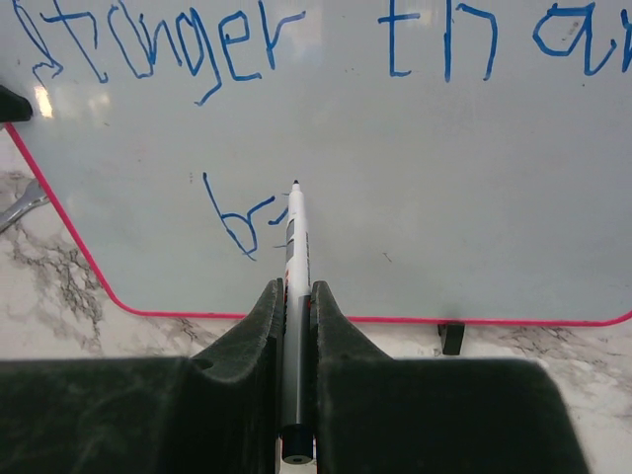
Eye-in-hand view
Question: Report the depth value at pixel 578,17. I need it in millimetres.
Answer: 191 mm

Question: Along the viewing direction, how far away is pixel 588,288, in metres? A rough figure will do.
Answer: 0.30 m

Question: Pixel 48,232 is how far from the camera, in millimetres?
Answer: 430 mm

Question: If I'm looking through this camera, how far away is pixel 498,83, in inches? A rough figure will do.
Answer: 8 in

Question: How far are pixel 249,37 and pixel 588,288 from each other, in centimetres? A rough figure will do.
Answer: 30 cm

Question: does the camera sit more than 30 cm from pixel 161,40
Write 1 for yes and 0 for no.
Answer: 0

